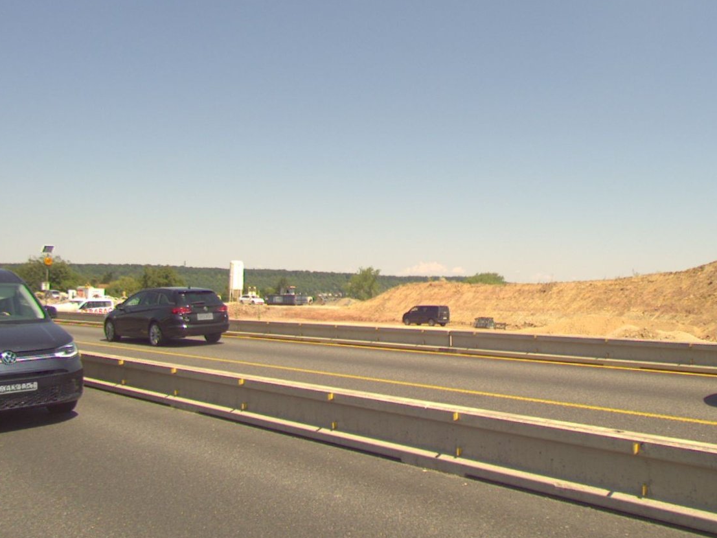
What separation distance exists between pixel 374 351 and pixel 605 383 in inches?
255

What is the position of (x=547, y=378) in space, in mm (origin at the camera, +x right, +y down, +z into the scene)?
(2967, 1657, 9854)

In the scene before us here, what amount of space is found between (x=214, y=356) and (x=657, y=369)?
9020mm

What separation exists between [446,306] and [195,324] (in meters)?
56.3

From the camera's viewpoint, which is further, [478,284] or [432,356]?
[478,284]

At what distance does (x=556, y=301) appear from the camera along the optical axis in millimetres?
59843

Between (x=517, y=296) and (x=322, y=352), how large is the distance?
52.7m

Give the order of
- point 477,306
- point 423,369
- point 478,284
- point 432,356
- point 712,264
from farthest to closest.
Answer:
point 478,284
point 477,306
point 712,264
point 432,356
point 423,369

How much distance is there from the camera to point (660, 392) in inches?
325

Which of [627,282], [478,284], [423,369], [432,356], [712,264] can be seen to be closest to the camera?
[423,369]

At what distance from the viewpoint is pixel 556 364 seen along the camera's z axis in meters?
11.5

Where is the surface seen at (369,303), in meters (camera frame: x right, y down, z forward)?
(1.55, 4.14, 80.12)

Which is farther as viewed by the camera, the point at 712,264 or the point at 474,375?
the point at 712,264

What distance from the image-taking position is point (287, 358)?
45.6 feet

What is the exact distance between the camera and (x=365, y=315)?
76846mm

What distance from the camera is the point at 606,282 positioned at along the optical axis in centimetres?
5761

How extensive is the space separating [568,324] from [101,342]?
3627 cm

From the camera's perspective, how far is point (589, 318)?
154 ft

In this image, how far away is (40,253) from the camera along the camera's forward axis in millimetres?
34548

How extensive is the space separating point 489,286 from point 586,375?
60.8m

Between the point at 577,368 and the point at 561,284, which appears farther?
the point at 561,284

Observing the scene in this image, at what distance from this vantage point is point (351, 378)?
34.0ft

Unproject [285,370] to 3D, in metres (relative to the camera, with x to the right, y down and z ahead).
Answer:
(-1.28, 1.76, 11.66)
